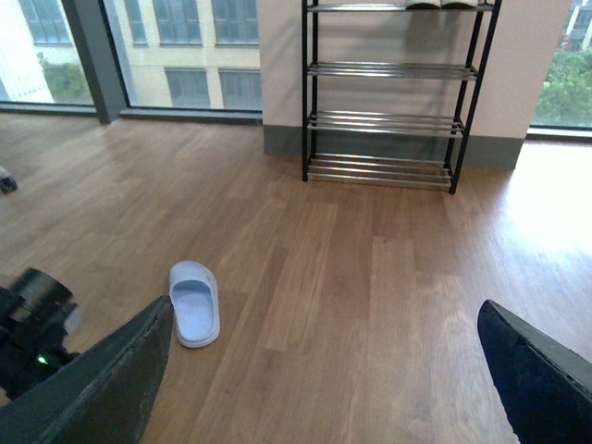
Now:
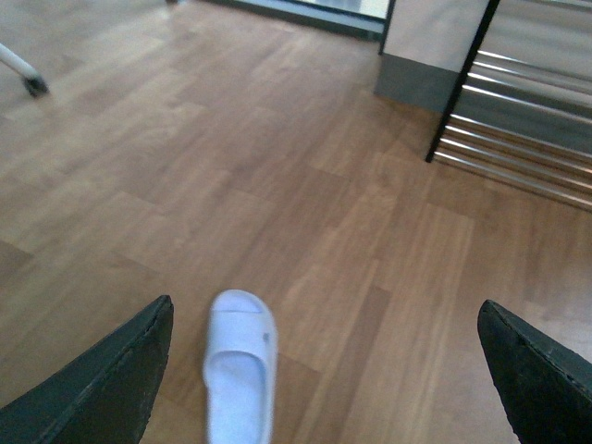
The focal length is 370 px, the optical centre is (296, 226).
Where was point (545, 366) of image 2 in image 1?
on the gripper
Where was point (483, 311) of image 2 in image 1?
on the gripper
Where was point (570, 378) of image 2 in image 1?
on the gripper
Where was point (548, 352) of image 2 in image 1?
on the gripper
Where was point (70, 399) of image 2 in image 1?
on the gripper
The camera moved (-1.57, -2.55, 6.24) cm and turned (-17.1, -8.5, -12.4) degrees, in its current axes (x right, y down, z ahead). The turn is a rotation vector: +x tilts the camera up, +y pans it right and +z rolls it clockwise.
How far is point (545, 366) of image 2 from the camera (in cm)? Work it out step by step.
Match in image 1: it moves with the camera, so can't triangulate
Estimated depth ≈ 7.4 cm
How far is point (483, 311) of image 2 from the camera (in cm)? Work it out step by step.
Match in image 1: it moves with the camera, so can't triangulate
Estimated depth ≈ 9.7 cm
